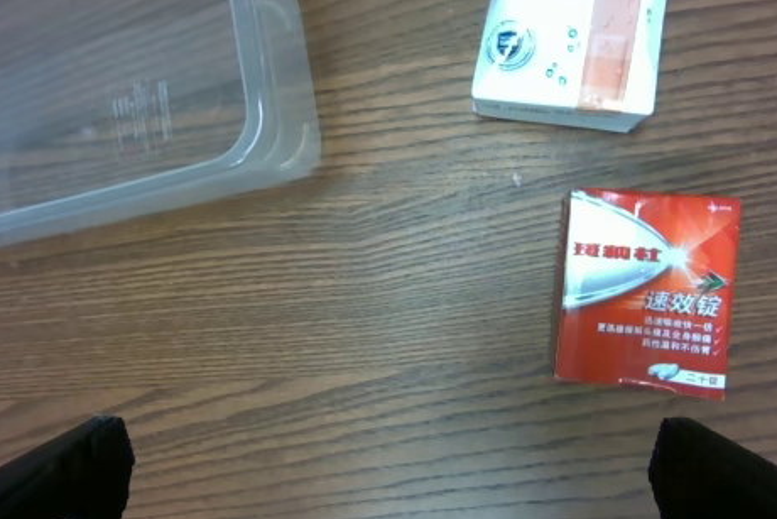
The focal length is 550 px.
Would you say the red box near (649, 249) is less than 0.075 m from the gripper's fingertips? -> Nope.
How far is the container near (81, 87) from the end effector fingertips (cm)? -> Approx. 33.8 cm.
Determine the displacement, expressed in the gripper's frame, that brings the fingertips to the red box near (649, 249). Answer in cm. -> Right: 11.4 cm, down: 2.8 cm, forward: 14.4 cm.
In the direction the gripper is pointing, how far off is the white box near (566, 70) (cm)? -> Approx. 17.7 cm.
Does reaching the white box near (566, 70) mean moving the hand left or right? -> Right.
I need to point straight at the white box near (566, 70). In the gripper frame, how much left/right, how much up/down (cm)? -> Right: 7.9 cm, up: 4.2 cm.
